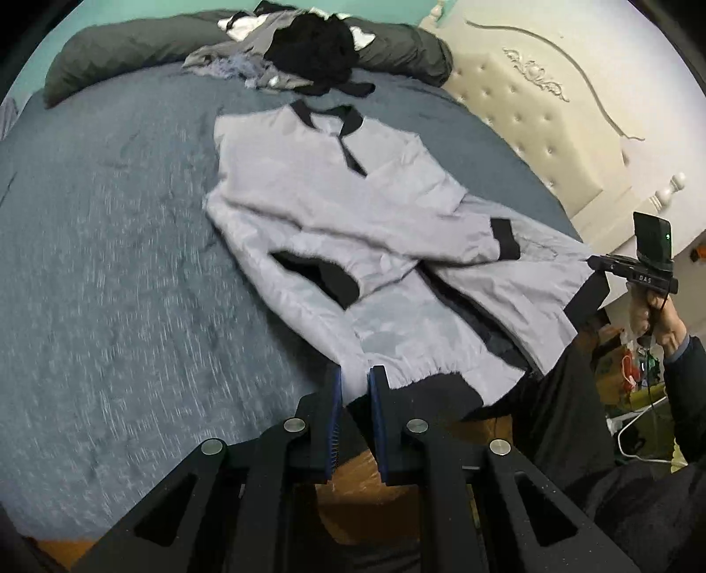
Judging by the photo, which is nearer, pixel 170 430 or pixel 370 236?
pixel 170 430

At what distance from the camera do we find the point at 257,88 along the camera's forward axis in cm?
48.8

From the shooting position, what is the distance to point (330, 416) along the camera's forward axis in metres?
0.08

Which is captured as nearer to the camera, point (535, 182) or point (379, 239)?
point (379, 239)

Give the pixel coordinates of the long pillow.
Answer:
(123, 48)

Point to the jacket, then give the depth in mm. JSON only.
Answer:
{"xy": [353, 229], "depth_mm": 322}

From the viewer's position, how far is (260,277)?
0.757ft

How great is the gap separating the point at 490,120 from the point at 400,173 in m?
0.78

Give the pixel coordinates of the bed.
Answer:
(110, 264)

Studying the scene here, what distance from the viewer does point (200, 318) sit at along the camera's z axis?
0.794ft

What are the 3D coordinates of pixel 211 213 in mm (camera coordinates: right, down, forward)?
(-174, -107, 290)

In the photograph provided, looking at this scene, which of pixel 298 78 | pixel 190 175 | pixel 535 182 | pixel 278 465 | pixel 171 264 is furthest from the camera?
pixel 535 182

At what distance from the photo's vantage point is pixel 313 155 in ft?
1.26

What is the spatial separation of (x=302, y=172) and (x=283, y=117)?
18.5 cm

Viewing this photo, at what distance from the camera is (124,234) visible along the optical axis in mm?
239

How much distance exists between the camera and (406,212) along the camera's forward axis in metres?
0.36

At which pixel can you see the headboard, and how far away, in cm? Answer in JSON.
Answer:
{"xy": [529, 105], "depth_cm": 66.2}

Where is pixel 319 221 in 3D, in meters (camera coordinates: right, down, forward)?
(-0.041, -0.096, 0.317)

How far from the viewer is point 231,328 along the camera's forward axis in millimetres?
251

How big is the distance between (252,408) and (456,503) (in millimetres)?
214

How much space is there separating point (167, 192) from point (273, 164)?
0.514 feet
